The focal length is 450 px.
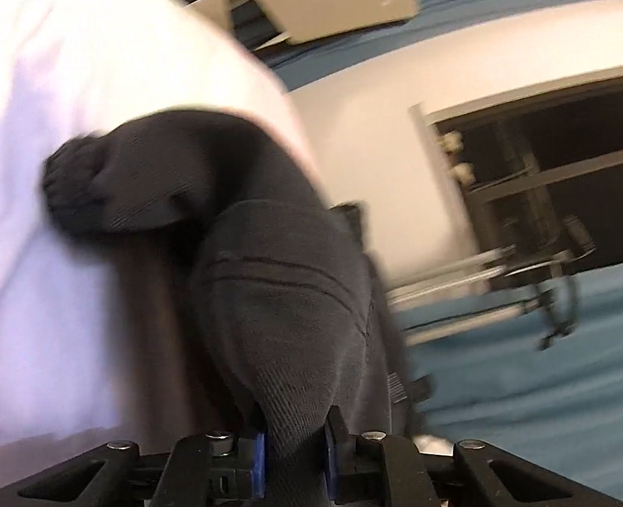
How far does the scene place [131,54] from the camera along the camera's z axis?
24.8cm

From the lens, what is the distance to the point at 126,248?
0.656 ft

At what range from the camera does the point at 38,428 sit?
12.5 cm

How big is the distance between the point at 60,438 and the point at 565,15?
6.458ft

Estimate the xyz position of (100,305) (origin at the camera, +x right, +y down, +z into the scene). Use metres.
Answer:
(-0.090, 0.020, 0.177)

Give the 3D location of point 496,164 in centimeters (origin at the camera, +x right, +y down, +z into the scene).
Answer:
(69.6, -34.8, 157.5)

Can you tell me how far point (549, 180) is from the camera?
1.480 metres

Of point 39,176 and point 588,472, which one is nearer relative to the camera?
point 39,176

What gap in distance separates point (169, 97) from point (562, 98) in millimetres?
1723

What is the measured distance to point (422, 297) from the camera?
128.4 centimetres

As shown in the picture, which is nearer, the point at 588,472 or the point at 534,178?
the point at 588,472

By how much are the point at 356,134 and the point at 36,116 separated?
5.010ft

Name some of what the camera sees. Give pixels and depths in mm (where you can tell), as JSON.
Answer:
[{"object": "metal rack", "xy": [529, 260], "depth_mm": 1062}, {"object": "ribbed cuff", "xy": [80, 194], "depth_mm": 154}, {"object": "dark window", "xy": [601, 158]}]

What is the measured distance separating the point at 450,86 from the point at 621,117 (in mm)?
724

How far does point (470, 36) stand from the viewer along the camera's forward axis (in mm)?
1516

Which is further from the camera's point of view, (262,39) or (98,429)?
(262,39)

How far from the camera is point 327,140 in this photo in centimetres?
164.6

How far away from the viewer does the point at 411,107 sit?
1.573 meters
